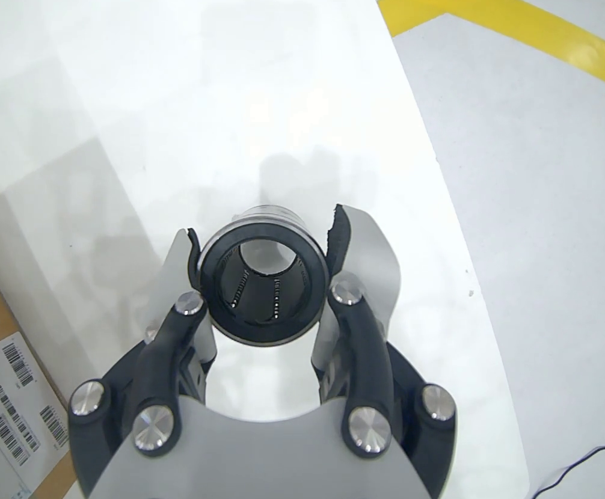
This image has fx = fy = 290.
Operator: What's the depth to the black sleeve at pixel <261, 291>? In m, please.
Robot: 0.125 metres
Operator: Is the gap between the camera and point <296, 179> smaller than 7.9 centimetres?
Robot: no
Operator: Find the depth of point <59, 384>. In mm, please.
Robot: 212 millimetres
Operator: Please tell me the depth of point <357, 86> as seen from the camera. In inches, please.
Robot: 6.4 inches
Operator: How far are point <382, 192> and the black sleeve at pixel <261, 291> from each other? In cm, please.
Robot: 9.9 centimetres
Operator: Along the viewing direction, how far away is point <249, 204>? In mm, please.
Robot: 179 millimetres
